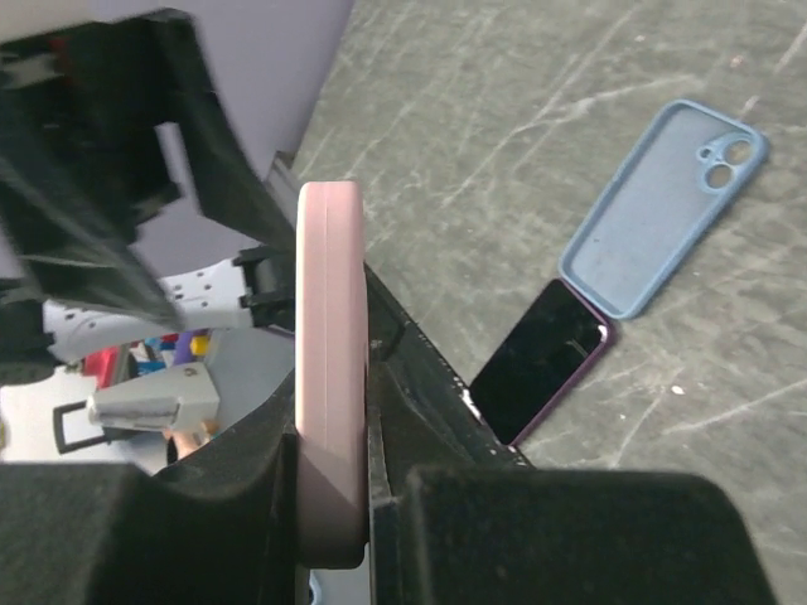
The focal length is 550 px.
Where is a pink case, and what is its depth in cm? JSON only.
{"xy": [332, 289], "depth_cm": 9.7}
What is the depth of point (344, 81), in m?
0.714
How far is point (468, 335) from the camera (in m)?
0.531
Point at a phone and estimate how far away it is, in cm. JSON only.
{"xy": [563, 334], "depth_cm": 44.3}
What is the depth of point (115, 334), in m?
0.542
